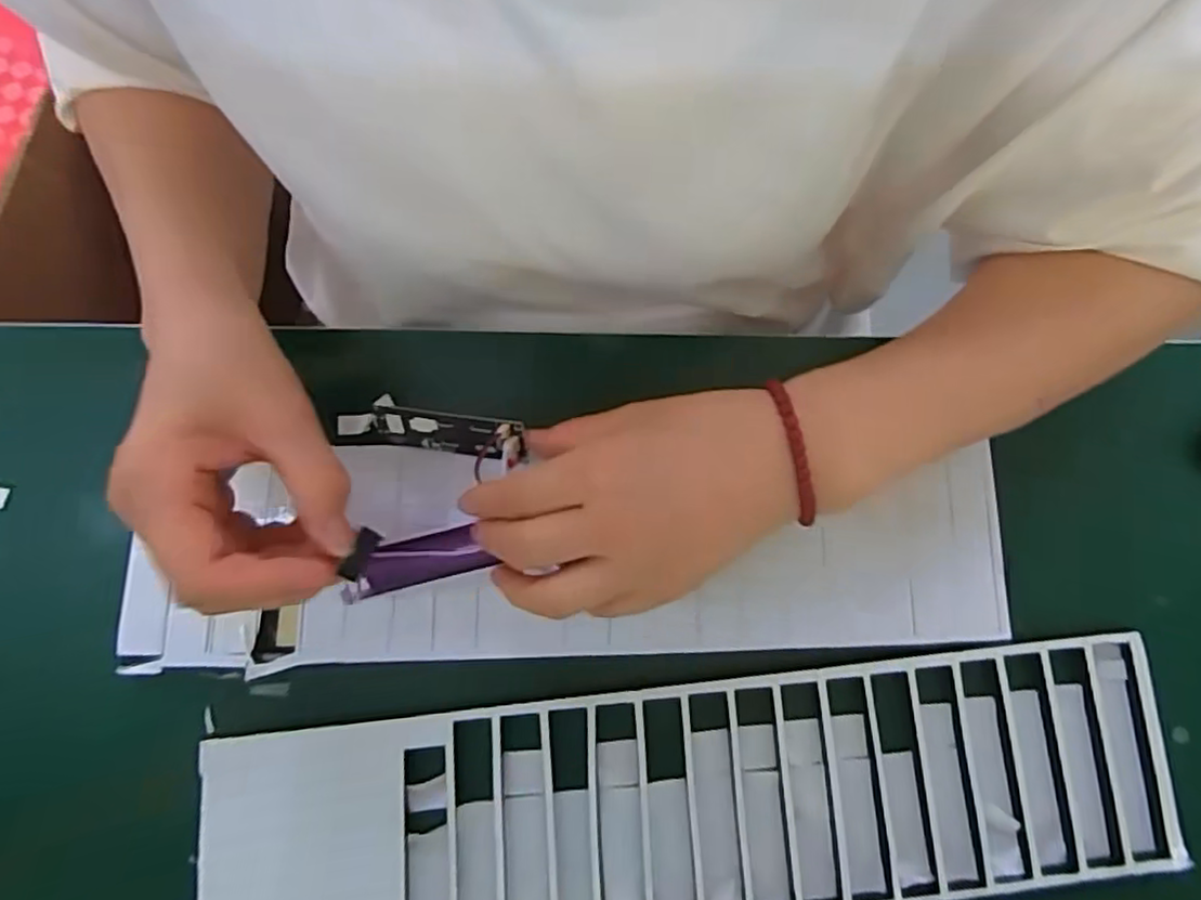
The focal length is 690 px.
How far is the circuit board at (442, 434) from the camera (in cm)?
35.4
